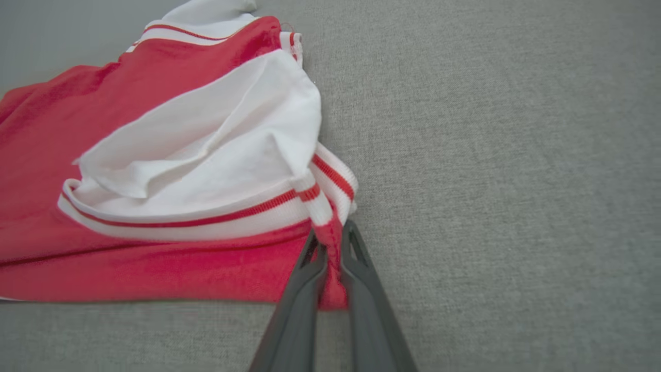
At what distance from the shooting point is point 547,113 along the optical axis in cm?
12.4

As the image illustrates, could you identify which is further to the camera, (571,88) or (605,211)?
(571,88)

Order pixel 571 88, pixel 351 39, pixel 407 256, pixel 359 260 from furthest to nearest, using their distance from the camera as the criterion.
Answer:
pixel 351 39 > pixel 571 88 > pixel 407 256 > pixel 359 260

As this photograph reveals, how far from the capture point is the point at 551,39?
15.4 cm

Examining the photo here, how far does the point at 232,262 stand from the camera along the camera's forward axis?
113 mm

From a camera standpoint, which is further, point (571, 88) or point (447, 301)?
point (571, 88)

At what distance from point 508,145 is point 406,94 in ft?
0.20

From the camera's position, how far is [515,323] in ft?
0.29

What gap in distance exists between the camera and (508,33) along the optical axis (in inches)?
6.40

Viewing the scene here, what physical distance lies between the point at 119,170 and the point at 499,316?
184mm

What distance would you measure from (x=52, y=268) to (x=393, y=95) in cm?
20.5

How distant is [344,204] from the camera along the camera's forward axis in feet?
0.33

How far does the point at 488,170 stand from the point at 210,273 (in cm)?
13.3

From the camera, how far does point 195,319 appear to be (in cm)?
10.8

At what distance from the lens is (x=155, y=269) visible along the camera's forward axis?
116 millimetres

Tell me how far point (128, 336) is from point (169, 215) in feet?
0.19

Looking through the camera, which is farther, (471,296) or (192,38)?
(192,38)

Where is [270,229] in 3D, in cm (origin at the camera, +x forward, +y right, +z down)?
(11.0, -2.6, 1.0)

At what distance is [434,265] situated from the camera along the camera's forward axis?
3.97 inches

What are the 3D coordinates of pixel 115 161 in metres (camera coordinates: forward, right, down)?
(0.129, -0.110, -0.022)

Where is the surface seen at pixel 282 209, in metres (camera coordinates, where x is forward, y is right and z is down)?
(0.105, -0.020, 0.002)

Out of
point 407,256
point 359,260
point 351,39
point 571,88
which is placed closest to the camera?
point 359,260

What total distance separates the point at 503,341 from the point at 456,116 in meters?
0.10
